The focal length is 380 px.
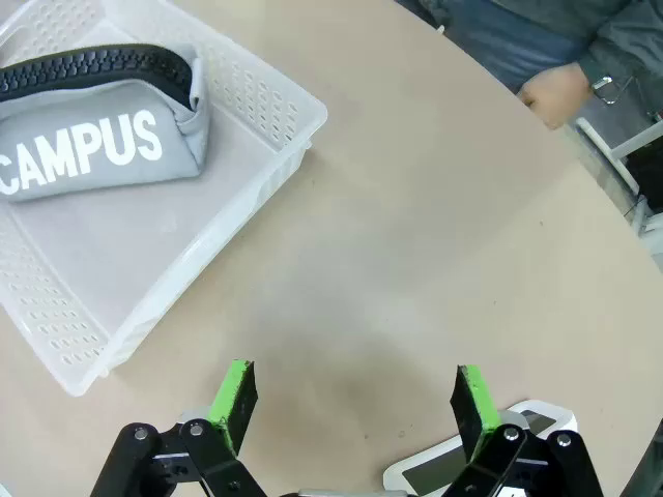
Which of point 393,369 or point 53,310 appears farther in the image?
point 393,369

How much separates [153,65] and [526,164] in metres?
0.297

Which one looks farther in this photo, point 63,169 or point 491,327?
point 491,327

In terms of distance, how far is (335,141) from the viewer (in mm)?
273

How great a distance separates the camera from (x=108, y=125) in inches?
7.89

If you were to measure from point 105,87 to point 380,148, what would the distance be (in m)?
0.198

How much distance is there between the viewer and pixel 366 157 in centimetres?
27.4

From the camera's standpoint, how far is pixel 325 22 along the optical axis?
29.2 cm

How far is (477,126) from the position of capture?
29.3cm

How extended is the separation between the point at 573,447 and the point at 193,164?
0.825 ft

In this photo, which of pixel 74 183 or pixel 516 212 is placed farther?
pixel 516 212

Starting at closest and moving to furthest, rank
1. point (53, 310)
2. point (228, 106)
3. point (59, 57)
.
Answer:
point (59, 57) < point (53, 310) < point (228, 106)

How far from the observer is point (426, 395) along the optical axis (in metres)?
0.251

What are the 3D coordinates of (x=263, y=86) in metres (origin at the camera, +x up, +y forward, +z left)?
(0.102, 0.209, 0.041)

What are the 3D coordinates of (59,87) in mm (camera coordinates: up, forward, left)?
(98, 162, 159)

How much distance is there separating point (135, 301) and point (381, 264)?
17.5 cm

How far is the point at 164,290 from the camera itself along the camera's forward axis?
0.183 metres

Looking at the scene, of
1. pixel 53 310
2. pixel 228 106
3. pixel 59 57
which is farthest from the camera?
pixel 228 106

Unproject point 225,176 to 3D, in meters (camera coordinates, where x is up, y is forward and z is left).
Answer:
(0.057, 0.256, 0.076)

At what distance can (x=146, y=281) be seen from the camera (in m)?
0.237

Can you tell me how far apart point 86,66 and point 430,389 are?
30.6cm

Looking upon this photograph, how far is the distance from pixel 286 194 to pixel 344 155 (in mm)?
52

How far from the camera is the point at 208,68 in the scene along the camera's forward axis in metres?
0.231
